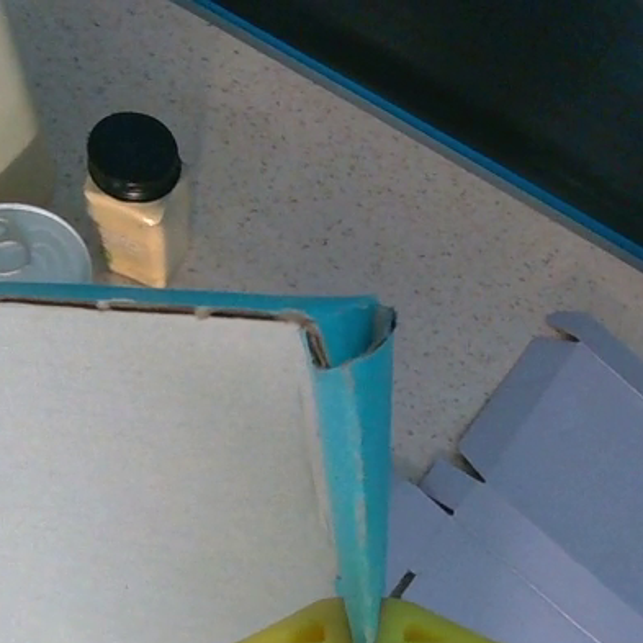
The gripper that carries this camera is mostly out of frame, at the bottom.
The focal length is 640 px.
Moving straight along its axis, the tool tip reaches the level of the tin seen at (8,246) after 0.252 metres.
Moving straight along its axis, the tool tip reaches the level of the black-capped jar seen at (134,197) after 0.248 metres.
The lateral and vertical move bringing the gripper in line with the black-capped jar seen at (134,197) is 0.109 metres to the left and 0.024 metres up.
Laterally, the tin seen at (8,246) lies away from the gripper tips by 0.178 metres to the left.
